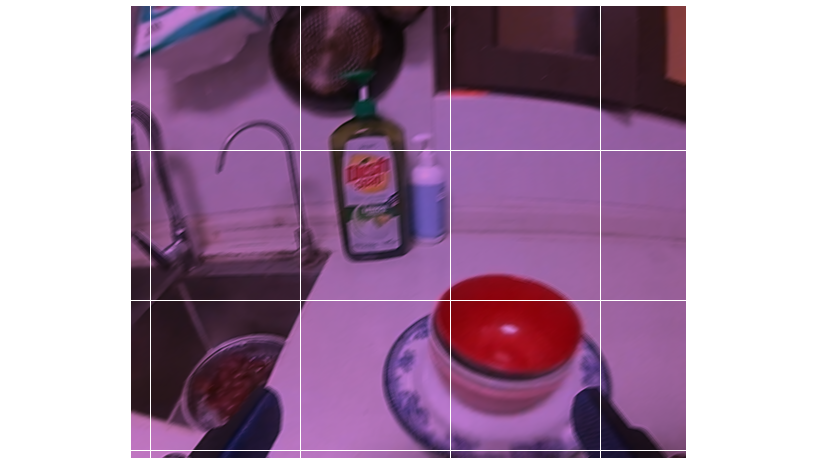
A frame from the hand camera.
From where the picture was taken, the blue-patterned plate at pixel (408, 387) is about 29.2 cm away.
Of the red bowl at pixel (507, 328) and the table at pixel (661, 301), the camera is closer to the red bowl.
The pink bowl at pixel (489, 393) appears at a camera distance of 23.2 cm.
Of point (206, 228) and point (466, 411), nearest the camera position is point (466, 411).
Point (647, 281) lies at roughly 46.9 cm from the camera.
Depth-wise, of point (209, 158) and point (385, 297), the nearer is point (385, 297).
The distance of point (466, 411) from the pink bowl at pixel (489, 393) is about 5.1 cm.
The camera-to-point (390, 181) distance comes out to 51.0 cm.
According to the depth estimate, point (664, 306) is 40.3 cm from the camera.
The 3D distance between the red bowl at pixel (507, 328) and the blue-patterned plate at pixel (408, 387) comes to 10.8 cm.
